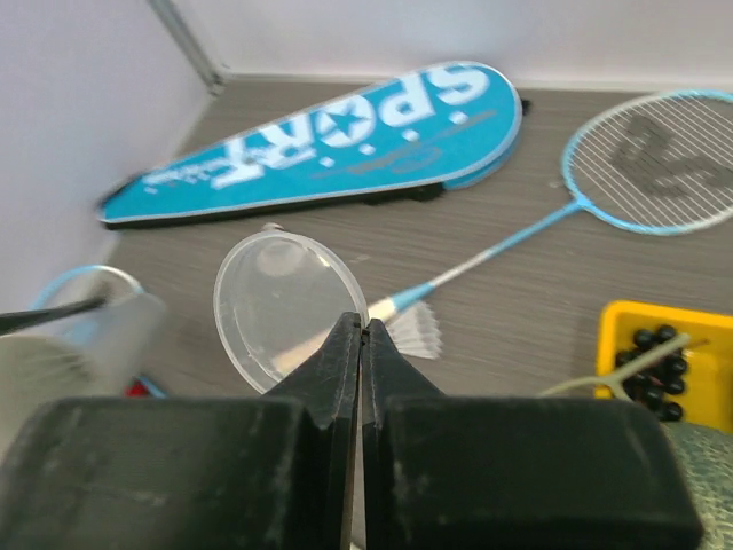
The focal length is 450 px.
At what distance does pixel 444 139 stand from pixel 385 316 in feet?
0.905

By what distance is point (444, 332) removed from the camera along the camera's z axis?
511 millimetres

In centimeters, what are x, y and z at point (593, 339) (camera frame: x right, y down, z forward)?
(23.5, 6.8, 46.4)

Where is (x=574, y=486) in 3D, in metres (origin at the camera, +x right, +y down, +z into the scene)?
(0.014, 0.014, 0.030)

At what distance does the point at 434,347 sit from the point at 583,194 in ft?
0.862

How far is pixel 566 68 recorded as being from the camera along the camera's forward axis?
646mm

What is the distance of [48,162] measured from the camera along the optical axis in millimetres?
689

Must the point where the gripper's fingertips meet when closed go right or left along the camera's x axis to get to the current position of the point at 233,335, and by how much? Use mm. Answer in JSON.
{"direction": "left", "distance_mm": 48}

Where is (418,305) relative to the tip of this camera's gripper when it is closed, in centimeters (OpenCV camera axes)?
(5.8, 1.5, 33.9)

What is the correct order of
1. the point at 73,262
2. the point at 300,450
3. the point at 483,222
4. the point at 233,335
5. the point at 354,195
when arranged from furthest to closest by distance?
the point at 73,262
the point at 354,195
the point at 483,222
the point at 233,335
the point at 300,450

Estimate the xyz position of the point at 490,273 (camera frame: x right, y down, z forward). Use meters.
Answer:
(0.145, -0.002, 0.531)

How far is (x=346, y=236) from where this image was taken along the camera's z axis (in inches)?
24.16

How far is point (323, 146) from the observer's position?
69.4 centimetres

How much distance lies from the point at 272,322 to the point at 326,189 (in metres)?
0.486

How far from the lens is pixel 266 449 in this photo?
0.106ft

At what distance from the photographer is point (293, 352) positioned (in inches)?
6.72

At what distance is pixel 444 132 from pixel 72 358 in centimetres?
52.5

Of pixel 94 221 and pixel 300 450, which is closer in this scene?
pixel 300 450

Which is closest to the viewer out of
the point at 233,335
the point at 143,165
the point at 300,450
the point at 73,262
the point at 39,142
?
the point at 300,450

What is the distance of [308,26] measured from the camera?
2.454 feet

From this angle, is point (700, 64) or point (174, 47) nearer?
point (700, 64)

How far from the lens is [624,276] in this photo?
48.6 centimetres

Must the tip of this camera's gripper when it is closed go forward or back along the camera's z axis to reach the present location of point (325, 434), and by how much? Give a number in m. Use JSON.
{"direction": "back", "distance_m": 0.104}

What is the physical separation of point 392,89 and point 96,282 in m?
0.556

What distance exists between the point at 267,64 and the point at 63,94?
0.349 meters

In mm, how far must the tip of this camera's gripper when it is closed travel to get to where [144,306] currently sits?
291
